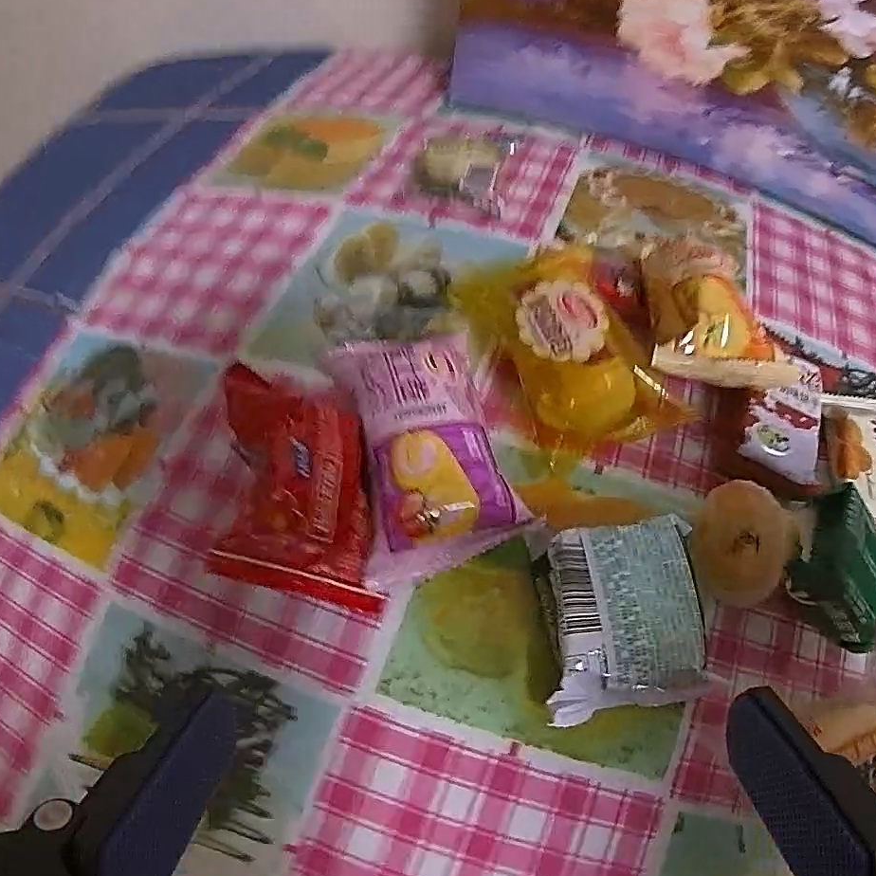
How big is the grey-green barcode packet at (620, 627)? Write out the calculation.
True size ≈ 6.3 cm
Edge pixels: (605, 527), (632, 702)
Size in pixels = sqrt((632 - 605)^2 + (702 - 527)^2) = 177 px
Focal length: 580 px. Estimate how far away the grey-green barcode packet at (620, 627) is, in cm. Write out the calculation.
Depth = focal length * true size / size in pixels = 580 * 6.3 / 177 = 20.6 cm
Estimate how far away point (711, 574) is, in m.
0.220
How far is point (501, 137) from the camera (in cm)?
33.9
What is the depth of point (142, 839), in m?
0.066
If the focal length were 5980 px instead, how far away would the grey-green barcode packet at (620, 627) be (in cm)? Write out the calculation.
Depth = focal length * true size / size in pixels = 5980 * 6.3 / 177 = 212.8 cm
